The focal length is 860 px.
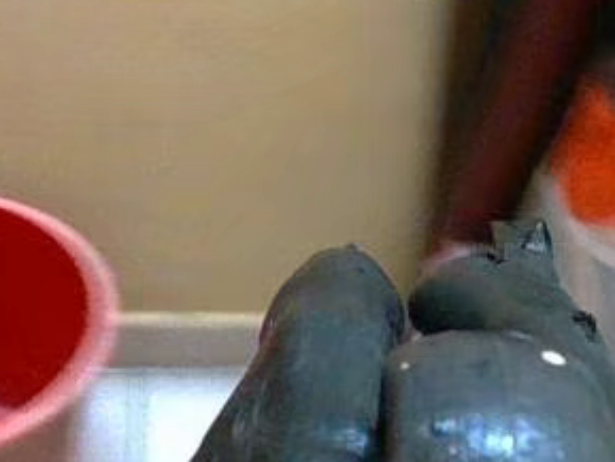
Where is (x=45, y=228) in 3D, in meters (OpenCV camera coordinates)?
(-0.218, -0.002, 0.734)

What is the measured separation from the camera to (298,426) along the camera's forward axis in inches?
2.46

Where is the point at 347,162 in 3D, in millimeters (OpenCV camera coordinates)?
(40, -65, 823)

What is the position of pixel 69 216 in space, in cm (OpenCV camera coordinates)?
(-22.4, -1.4, 83.0)

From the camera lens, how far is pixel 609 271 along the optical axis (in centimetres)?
53.7

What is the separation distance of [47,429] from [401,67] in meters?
0.414

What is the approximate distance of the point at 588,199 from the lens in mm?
567

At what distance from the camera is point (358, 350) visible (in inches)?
2.68

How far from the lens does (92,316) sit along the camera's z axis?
70.3cm

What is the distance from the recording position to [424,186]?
0.848m

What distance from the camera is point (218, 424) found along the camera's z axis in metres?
0.069

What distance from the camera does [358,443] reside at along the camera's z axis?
6.2 centimetres

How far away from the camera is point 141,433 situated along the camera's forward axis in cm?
88.7
